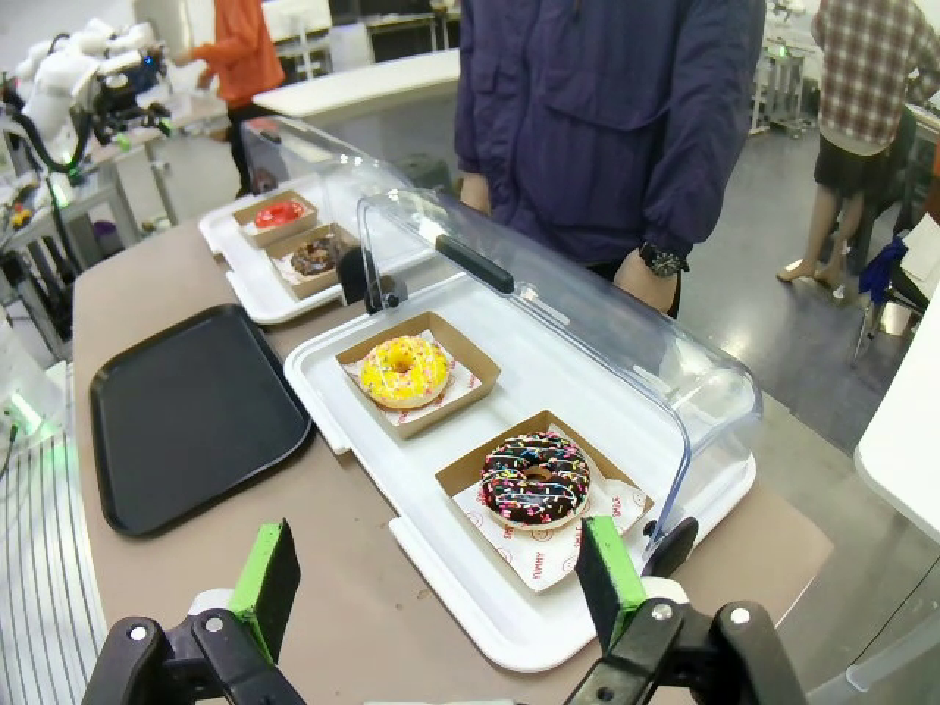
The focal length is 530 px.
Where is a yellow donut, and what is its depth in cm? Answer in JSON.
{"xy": [406, 370], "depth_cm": 56.0}
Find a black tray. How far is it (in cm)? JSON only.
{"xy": [197, 411], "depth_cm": 57.7}
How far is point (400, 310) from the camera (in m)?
0.662
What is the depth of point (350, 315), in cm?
69.5
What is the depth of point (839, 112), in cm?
145.5
